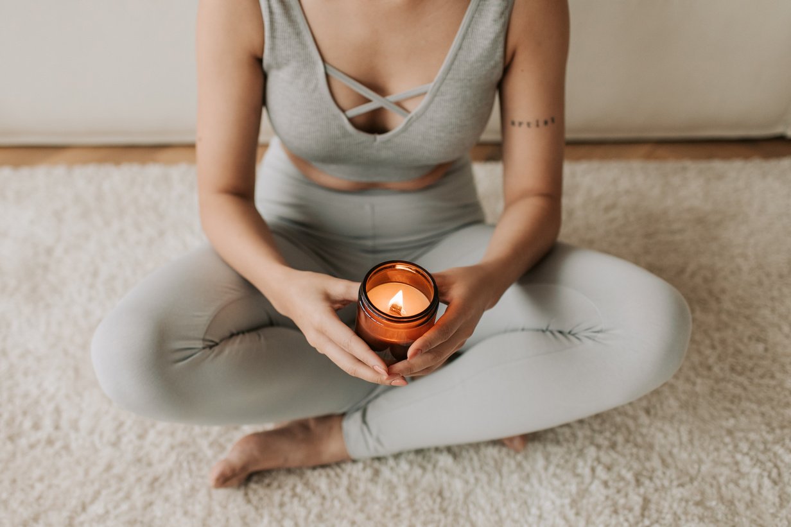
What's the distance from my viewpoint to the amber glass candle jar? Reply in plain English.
The range from the camera to the amber glass candle jar is 68.0cm.

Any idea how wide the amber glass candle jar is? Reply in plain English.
To grasp the amber glass candle jar, the gripper must open about 6.9cm.

